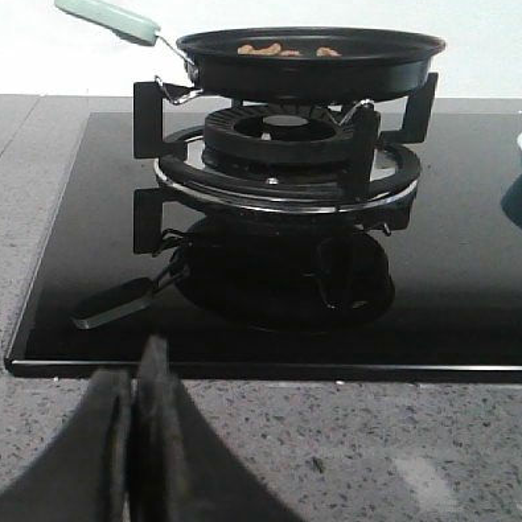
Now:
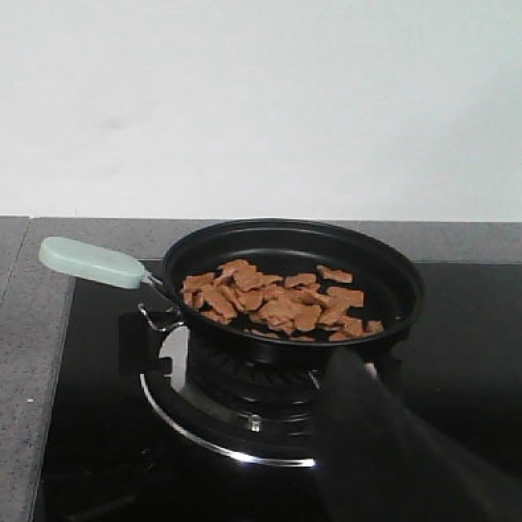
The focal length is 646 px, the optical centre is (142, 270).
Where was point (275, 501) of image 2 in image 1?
[296, 232]
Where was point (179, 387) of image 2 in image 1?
[195, 167]
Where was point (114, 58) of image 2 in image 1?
out of view
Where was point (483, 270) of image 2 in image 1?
[498, 119]
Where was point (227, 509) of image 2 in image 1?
[247, 236]
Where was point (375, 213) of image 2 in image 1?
hidden
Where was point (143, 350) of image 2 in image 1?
[158, 131]
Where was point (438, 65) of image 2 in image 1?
out of view
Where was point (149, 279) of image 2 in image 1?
[165, 37]
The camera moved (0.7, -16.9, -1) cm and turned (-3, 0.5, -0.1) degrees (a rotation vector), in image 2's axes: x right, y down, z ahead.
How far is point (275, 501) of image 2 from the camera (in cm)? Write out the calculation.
Match in image 1: (296, 232)
Lens distortion: small
Without the rotation = (296, 232) rotated by (3, -0.5, 0.1) degrees = (291, 198)
Disparity in y = 198 - 501 = -303 px
Pixels from centre = 198 - 270 = -72 px
Depth = (focal length × move down - pixels from centre × move ahead) / disparity = (646 × (-16.9) - (-72) × (-1)) / (-303) = (-10917.4 - 72) / (-303) = -10989.4 / (-303) = 36.3 cm
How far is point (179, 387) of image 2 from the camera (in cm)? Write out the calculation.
Match in image 1: (195, 167)
Lens distortion: small
Without the rotation = (195, 167) rotated by (3, -0.5, 0.1) degrees = (190, 132)
Disparity in y = 132 - 387 = -255 px
Pixels from centre = 132 - 270 = -138 px
Depth = (focal length × move down - pixels from centre × move ahead) / disparity = (646 × (-16.9) - (-138) × (-1)) / (-255) = (-10917.4 - 138) / (-255) = -11055.4 / (-255) = 43.4 cm
